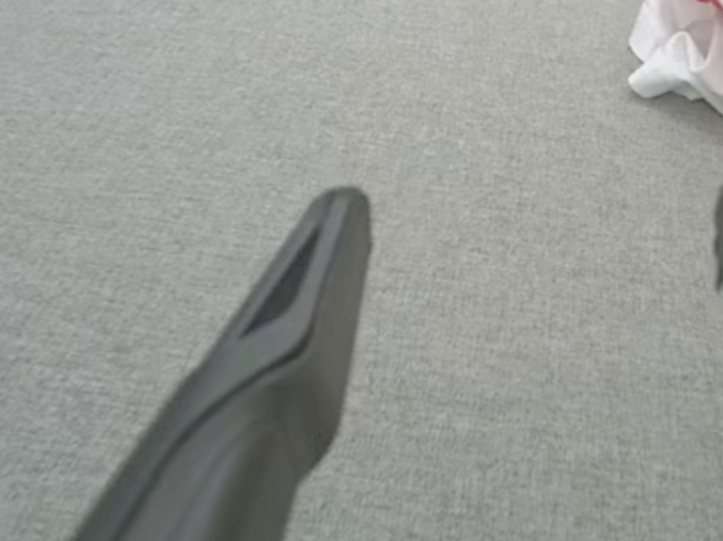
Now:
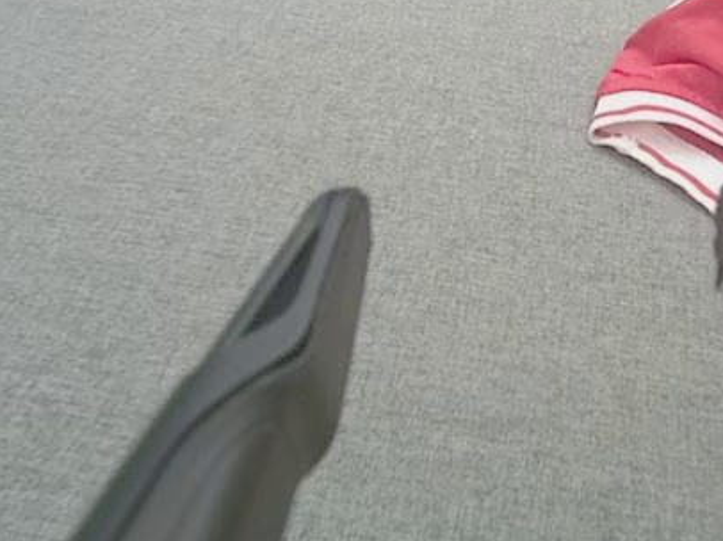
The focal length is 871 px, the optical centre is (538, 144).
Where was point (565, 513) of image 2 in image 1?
[560, 482]
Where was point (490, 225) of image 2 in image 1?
[481, 227]
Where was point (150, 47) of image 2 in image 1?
[150, 65]
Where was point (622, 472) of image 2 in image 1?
[610, 445]
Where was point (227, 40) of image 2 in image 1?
[223, 58]
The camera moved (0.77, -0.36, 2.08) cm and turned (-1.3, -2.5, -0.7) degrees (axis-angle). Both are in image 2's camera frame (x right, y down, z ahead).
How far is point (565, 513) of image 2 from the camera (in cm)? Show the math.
Same point in image 1: (560, 482)
Lens distortion: small
With the camera's turn undone = (560, 482) rotated by (1.3, 2.5, 0.7) degrees = (594, 461)
Shift in y = 461 − 513 = -52 px
Pixels from centre = 461 − 144 = 317 px
Depth = (focal length × move down − pixels from centre × move ahead) ÷ shift = (871 × (-0.36) − 317 × 2.08) ÷ (-52) = (-313.56 − 659.36) ÷ (-52) = -972.92 ÷ (-52) = 18.7 cm
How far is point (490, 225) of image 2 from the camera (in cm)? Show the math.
Same point in image 1: (481, 227)
Lens distortion: small
With the camera's turn undone = (481, 227) rotated by (1.3, 2.5, 0.7) degrees = (518, 206)
Shift in x = 518 − 490 = 28 px
Pixels from centre = 518 − 538 = -20 px
Depth = (focal length × move right − pixels from centre × move ahead) ÷ shift = (871 × 0.77 − (-20) × 2.08) ÷ 28 = (670.67 − (-41.6)) ÷ 28 = 712.27 ÷ 28 = 25.4 cm
